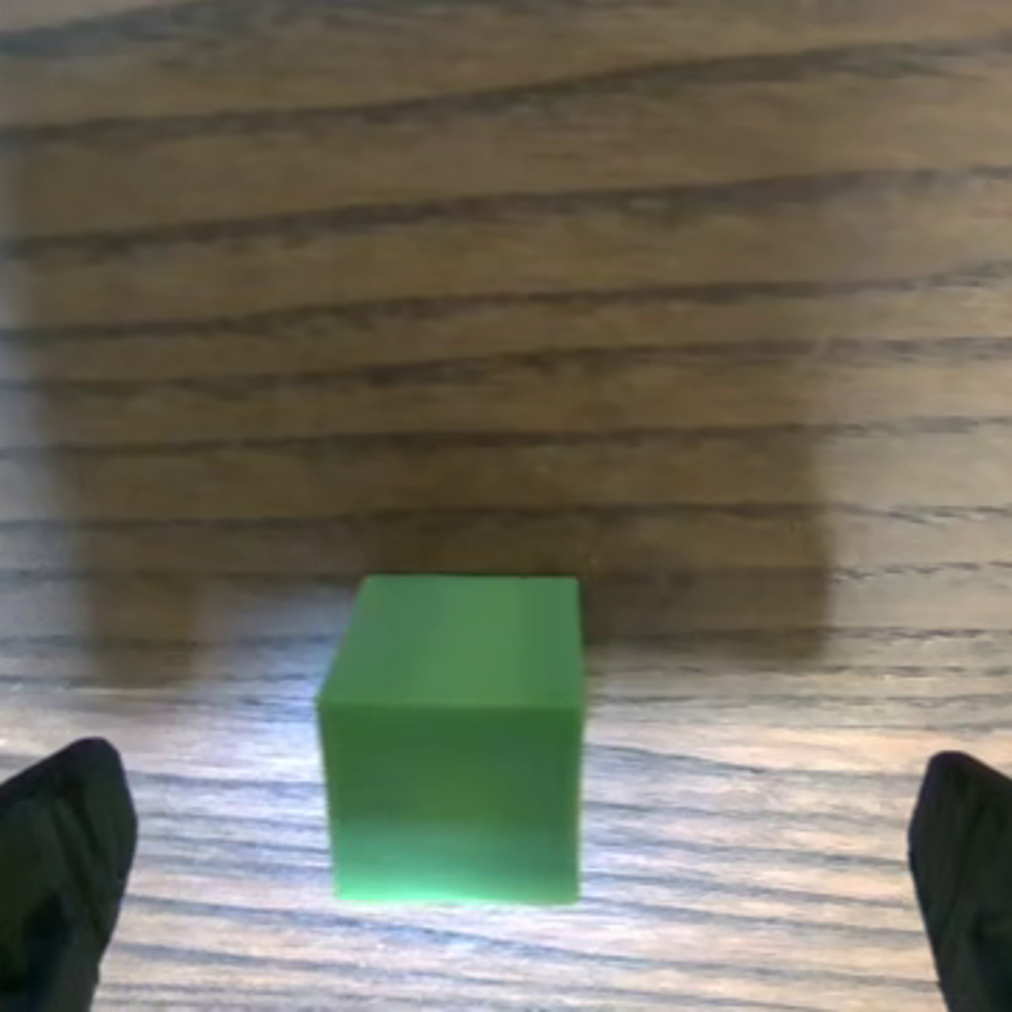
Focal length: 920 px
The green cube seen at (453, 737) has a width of 2.6 centimetres.
